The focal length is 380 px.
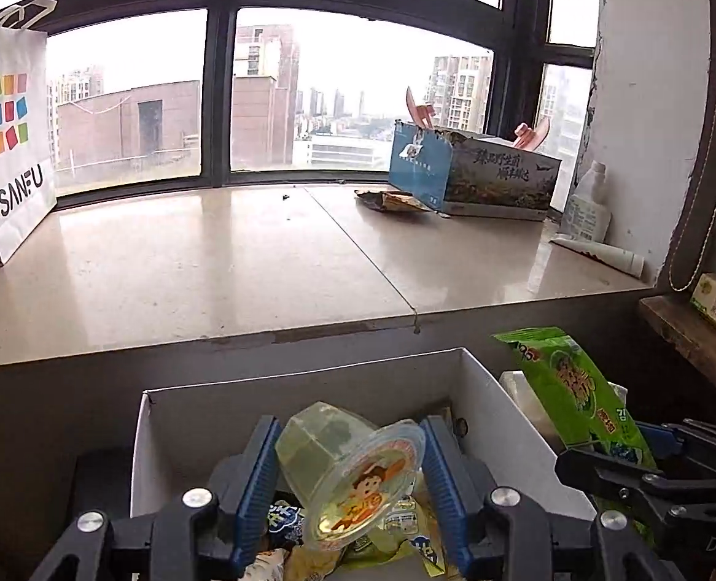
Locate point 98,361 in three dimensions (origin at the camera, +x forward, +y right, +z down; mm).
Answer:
(269, -226, 56)

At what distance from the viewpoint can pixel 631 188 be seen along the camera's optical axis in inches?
23.28

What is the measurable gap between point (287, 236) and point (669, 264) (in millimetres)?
689

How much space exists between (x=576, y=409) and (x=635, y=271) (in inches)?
23.60

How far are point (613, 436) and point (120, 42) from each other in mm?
948

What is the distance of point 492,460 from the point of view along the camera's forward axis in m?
0.298

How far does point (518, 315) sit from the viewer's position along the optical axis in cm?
42.9

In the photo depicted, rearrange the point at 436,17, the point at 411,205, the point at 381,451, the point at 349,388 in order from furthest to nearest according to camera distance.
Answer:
the point at 436,17, the point at 411,205, the point at 349,388, the point at 381,451

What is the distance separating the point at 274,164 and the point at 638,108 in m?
0.800

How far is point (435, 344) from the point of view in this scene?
398mm

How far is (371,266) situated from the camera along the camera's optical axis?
45.6 cm

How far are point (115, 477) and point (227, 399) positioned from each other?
173 millimetres

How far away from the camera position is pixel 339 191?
29.96 inches

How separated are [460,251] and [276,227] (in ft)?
0.892

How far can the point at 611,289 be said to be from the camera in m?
0.510

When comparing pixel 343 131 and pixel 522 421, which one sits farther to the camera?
pixel 343 131

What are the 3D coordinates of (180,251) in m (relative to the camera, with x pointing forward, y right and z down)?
(0.449, -0.228, -0.055)

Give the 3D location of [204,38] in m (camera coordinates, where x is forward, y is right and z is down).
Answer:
(0.601, -0.305, -0.525)

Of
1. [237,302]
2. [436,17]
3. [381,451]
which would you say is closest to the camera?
[381,451]

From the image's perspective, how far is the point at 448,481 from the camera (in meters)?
0.082

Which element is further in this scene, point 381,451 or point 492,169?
point 492,169

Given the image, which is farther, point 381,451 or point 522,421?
point 522,421

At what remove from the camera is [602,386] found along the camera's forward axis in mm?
178
